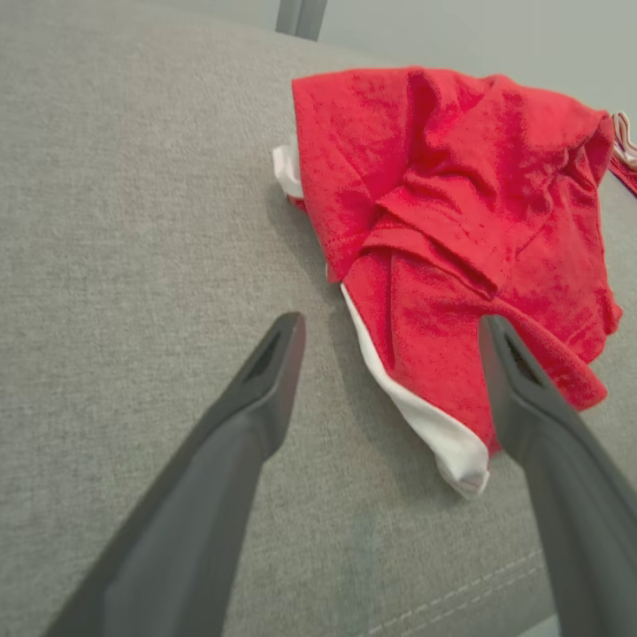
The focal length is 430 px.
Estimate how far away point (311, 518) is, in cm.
15.0
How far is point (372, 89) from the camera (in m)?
0.190
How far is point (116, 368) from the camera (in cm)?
14.9
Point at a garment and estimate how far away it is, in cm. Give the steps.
Pixel: (461, 222)
Opposite edges: (440, 71), (457, 488)
Size in the image = √((457 - 440)² + (488 - 71)²) = 417 px
Actual size ≈ 17.4 cm
Depth = focal length · actual size / size in the image = 430 · 17.4 / 417 = 17.9 cm
